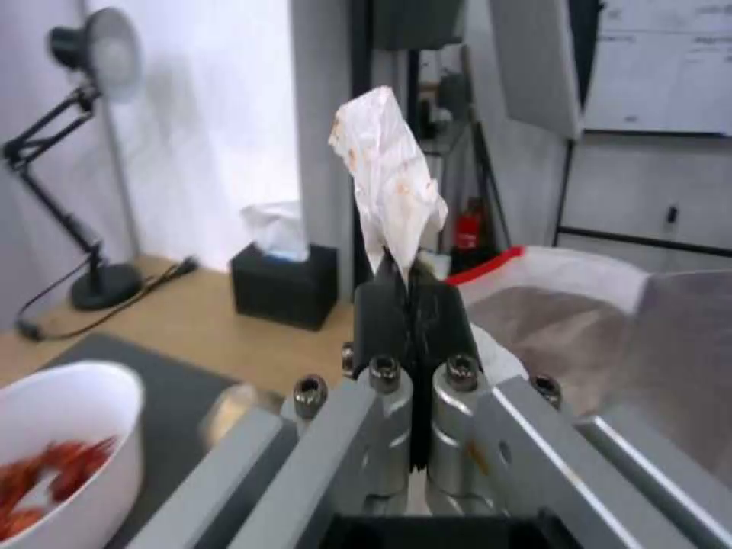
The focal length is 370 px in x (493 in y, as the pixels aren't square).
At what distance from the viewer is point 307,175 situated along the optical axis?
2.736ft

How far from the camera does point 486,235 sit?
302.0 centimetres

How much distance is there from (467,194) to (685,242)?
158.6 cm

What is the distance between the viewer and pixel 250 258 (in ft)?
2.621

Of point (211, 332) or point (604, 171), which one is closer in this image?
point (211, 332)

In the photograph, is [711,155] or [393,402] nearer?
[393,402]

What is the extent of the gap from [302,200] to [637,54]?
2478mm

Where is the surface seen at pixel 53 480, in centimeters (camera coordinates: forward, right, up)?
(47.4, -40.4, -20.0)

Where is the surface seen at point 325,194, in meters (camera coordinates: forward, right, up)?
(0.917, -0.103, 0.146)

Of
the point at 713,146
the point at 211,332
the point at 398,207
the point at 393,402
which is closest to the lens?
the point at 393,402

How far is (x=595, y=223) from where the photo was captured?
2862 mm

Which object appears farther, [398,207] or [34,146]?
[34,146]

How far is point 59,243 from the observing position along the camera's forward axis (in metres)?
1.135

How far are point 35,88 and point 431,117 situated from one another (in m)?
1.725

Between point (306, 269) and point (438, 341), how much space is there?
674 mm

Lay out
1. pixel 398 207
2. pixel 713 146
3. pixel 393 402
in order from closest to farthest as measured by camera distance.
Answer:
pixel 393 402 < pixel 398 207 < pixel 713 146

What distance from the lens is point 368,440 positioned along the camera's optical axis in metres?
0.077

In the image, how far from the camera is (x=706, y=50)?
85.17 inches

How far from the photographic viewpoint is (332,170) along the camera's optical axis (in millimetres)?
926

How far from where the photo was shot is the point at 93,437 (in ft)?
1.716

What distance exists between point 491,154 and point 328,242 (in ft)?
7.673

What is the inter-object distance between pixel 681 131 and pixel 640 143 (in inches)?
11.00

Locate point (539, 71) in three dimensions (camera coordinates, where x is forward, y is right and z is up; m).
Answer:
(1.513, 0.704, 0.622)
